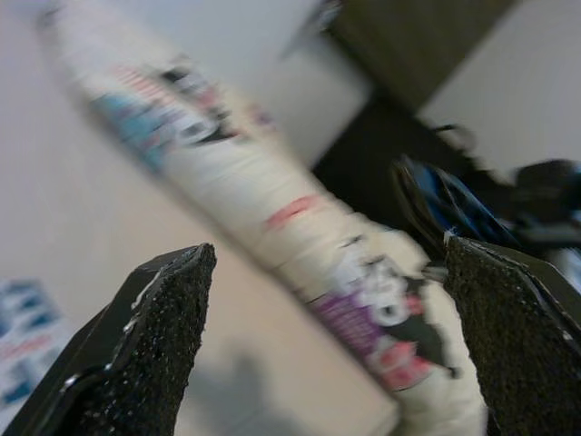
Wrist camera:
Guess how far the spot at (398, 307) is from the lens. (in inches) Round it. ~20 in
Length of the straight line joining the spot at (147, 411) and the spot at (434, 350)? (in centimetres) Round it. ~52 cm
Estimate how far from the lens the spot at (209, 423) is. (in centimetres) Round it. ~30 cm
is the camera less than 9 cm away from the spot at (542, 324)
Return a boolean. true
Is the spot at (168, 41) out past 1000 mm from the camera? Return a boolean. false
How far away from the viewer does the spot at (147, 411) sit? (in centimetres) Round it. ~7 cm
